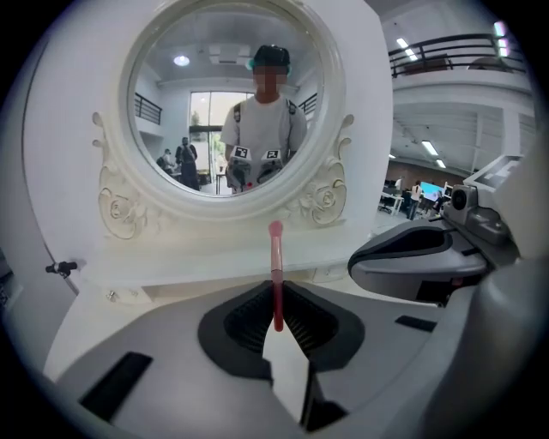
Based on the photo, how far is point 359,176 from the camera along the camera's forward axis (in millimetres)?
371

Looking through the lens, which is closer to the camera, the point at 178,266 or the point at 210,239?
the point at 178,266

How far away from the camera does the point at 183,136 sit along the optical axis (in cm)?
21.7

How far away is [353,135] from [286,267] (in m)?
0.385

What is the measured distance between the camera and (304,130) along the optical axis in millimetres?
277

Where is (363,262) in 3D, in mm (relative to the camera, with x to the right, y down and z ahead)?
(67, 35, 87)

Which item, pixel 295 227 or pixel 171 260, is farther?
pixel 295 227

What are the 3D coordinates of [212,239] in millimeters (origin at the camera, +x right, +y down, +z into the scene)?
(-152, 54, 289)

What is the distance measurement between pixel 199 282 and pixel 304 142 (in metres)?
0.366

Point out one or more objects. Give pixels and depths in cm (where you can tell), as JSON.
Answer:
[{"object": "makeup brush", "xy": [276, 270], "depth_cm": 12.6}, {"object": "person", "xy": [262, 129]}, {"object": "mirror", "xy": [236, 104]}]

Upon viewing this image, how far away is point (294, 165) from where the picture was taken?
0.918ft

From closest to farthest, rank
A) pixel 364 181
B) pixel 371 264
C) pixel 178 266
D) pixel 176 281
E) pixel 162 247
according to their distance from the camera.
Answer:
pixel 371 264, pixel 176 281, pixel 178 266, pixel 162 247, pixel 364 181

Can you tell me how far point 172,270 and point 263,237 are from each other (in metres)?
0.212

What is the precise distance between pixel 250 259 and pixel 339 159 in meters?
0.324

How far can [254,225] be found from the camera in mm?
312

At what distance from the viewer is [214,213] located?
0.260 metres

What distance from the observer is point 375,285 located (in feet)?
0.248

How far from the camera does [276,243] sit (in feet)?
0.482
